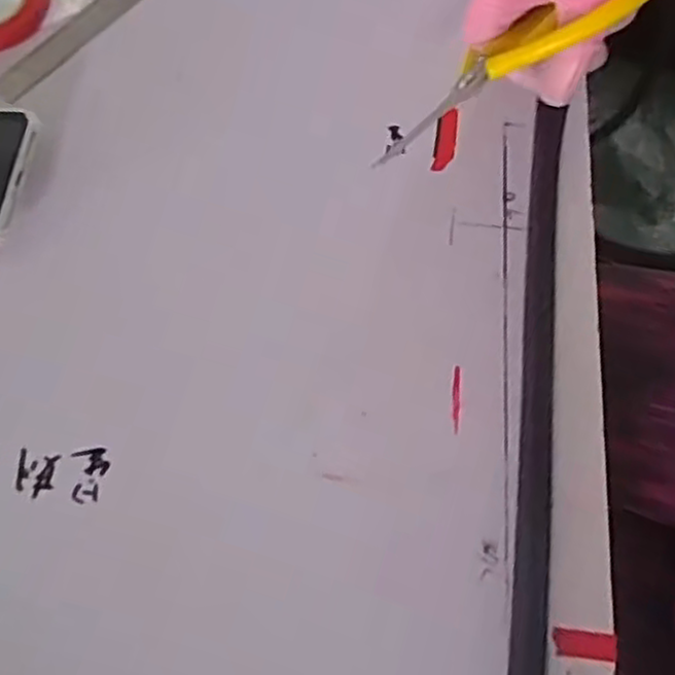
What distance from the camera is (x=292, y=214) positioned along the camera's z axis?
0.373m

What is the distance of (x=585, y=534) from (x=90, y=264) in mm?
257

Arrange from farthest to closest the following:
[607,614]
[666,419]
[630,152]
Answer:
[630,152], [666,419], [607,614]

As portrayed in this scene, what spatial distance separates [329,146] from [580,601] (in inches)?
9.36

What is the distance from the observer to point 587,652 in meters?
0.316

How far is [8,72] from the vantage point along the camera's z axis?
392mm

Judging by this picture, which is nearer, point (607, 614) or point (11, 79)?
point (607, 614)

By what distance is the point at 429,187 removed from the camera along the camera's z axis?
368mm

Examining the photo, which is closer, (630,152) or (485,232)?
(485,232)

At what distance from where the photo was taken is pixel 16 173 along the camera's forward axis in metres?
0.360

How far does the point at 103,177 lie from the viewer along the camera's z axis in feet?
1.204

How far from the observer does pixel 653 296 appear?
17.10 inches

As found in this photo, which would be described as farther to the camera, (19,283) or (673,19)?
(673,19)

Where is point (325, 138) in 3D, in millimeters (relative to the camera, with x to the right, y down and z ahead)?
(-6, -107, 376)

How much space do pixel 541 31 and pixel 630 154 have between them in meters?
0.779

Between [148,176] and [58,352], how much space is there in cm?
9.9

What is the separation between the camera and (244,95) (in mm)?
383

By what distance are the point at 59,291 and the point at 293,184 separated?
4.99 inches

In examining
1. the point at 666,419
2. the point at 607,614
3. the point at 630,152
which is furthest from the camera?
the point at 630,152

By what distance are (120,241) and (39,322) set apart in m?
0.054

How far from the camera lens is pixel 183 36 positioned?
0.389 m

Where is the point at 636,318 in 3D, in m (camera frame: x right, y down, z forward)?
(0.173, -0.014, 0.427)

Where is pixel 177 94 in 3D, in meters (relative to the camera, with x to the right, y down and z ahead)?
(-0.088, -0.134, 0.385)
